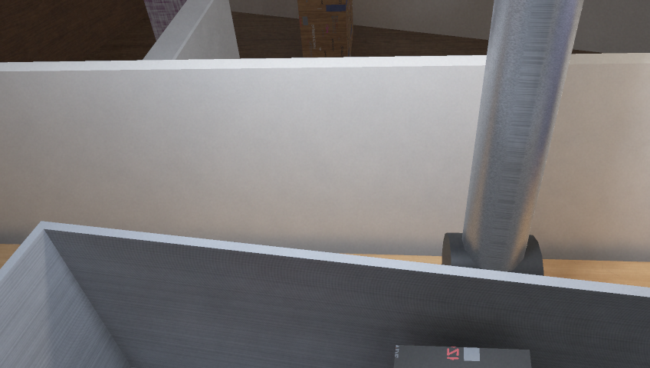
Of pixel (388, 46) and pixel (468, 353), the one sitting further away is pixel (388, 46).
Of pixel (122, 103) and pixel (139, 257), the more remote from the camera is pixel (122, 103).
Pixel (507, 261) appears at a camera distance of 445 mm.
The camera is separated from pixel (30, 254) by 384 mm.
The estimated depth of pixel (146, 308) from the camera is 448 mm.
